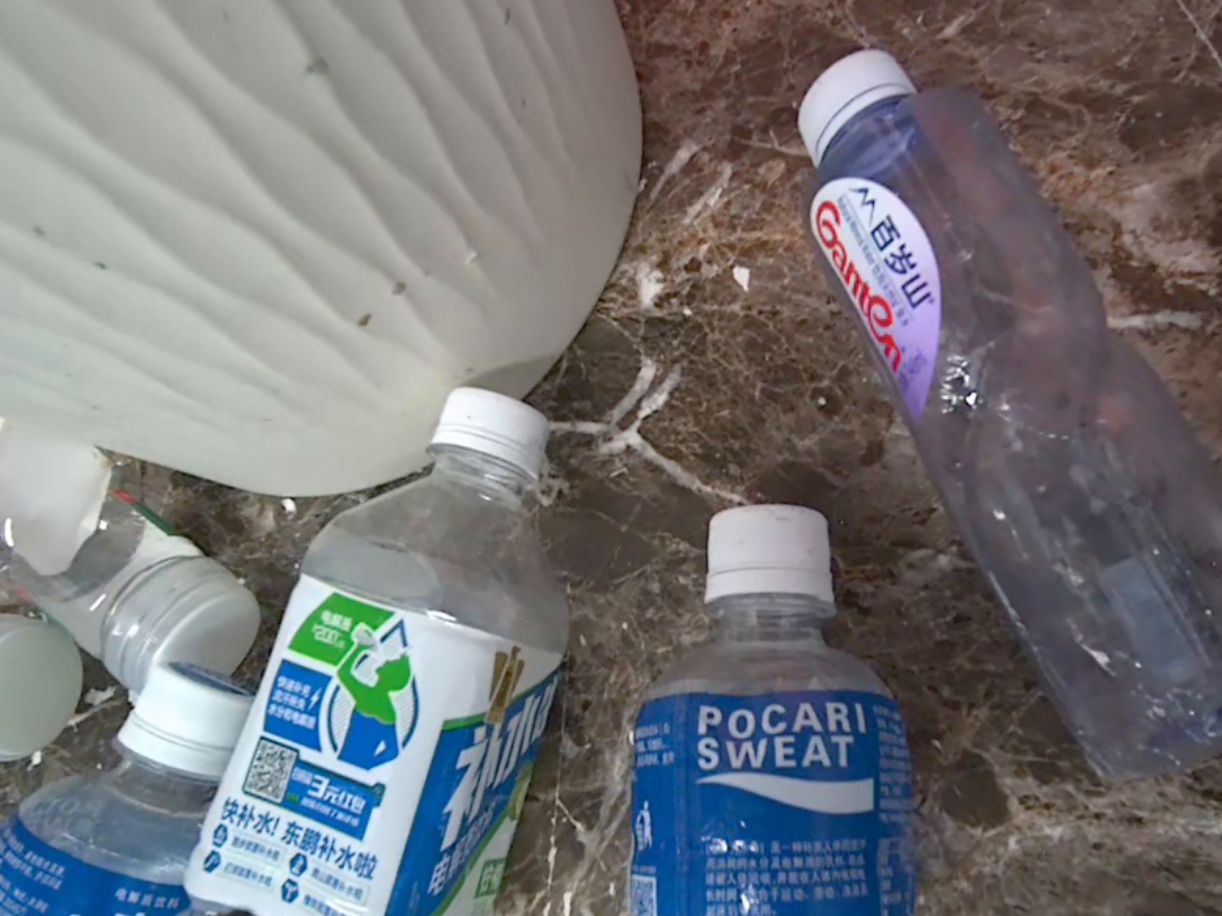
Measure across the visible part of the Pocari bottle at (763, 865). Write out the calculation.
Physical size: about 6.0 cm
Opposite edges: (631, 865), (913, 865)
Size in the image = 913 - 631 = 282 px
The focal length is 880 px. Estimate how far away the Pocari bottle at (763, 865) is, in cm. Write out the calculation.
Depth = focal length * physical size / size in the image = 880 * 6.0 / 282 = 18.7 cm
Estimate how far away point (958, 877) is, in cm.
22.1
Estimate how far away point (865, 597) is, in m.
0.245
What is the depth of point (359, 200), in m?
0.184
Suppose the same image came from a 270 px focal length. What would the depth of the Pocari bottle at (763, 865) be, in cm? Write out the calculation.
Depth = focal length * physical size / size in the image = 270 * 6.0 / 282 = 5.7 cm
